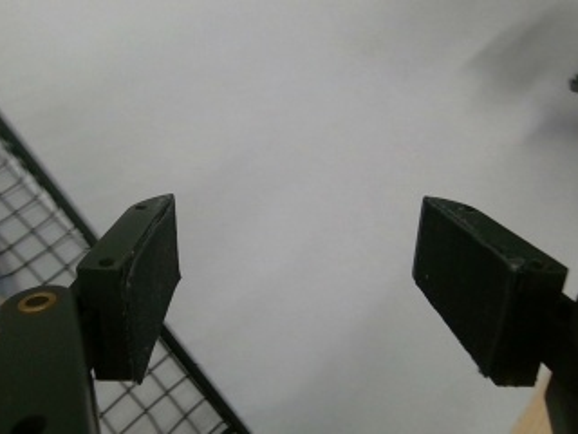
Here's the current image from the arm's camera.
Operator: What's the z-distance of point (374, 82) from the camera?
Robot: 10.6 in
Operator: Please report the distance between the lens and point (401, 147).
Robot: 10.1 in
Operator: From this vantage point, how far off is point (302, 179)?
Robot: 9.2 in
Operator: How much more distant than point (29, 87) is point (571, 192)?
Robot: 2.2 in
